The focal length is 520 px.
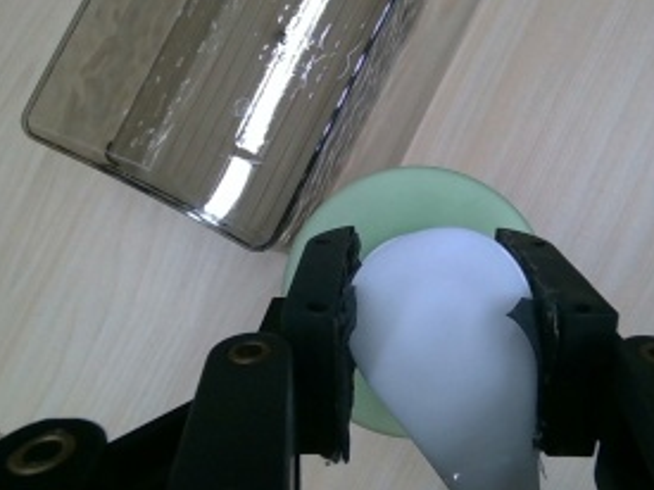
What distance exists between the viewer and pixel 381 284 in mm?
94

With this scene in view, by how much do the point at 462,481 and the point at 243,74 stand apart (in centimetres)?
32.5

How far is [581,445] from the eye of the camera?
0.079 meters

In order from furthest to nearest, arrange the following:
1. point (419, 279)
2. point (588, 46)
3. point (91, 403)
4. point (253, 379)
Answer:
point (91, 403), point (588, 46), point (419, 279), point (253, 379)

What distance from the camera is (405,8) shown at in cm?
29.6

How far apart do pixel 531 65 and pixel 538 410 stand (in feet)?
1.007

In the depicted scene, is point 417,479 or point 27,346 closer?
point 417,479

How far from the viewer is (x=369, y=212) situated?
0.533 feet

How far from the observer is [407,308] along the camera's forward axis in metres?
0.090

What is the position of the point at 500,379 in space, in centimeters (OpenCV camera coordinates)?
(2.8, 2.2, 8.2)

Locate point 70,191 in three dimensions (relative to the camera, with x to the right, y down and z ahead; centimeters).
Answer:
(-17.5, -3.7, 37.4)

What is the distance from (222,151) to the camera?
0.357 meters

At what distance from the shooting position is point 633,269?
0.313m

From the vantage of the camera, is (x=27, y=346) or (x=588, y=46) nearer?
(x=588, y=46)

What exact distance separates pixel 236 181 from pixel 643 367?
1.029 ft

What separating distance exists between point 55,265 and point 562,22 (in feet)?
1.247

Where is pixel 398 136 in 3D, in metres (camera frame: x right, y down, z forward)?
(0.048, -0.072, 0.341)

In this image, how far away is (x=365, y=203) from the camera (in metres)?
0.163

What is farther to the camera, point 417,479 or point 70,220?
point 70,220

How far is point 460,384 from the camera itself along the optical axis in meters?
0.083

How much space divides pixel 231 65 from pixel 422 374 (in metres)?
0.319

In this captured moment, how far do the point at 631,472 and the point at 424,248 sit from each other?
48 mm

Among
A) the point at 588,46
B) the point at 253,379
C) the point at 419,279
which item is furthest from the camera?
the point at 588,46
